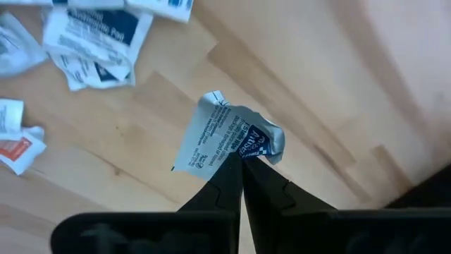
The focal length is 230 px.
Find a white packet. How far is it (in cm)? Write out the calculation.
Pixel: (229, 129)
Endpoints: (188, 127), (280, 160)
Size in the image = sqrt((280 - 188)^2 + (160 - 127)^2) = 98 px
Real size: about 5.1 cm
Distance from the camera = focal length * real size / size in the image = 230 * 5.1 / 98 = 12.0 cm
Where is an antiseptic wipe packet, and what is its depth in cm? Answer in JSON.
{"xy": [94, 38], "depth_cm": 14.2}
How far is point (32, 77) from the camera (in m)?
0.153
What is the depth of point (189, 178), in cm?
21.6
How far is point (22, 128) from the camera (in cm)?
16.3
